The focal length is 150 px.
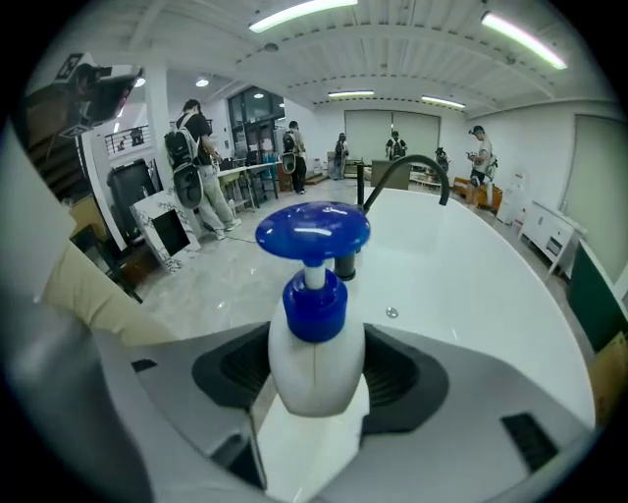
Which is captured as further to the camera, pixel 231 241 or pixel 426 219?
pixel 231 241

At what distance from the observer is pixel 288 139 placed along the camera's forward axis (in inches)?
106.07

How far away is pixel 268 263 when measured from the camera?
1.308m

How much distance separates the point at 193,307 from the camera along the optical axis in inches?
36.24

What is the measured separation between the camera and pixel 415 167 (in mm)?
4458

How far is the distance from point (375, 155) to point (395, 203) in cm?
521.6

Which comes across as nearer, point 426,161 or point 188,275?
point 426,161

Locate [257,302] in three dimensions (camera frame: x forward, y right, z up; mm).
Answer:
(964, -424, -349)

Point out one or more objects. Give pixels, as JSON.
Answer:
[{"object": "white pump bottle", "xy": [316, 359]}]

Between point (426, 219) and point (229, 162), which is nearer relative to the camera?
point (426, 219)

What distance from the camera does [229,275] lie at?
1206 mm

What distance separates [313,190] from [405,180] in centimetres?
259.5

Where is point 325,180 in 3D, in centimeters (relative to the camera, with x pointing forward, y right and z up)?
(492.0, 24.7, 254.2)

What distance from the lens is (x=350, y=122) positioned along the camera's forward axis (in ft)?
14.253

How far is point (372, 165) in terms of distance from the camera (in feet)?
5.060

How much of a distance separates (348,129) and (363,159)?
1286 millimetres

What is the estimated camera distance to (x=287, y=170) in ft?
9.782

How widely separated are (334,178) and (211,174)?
14.962 ft
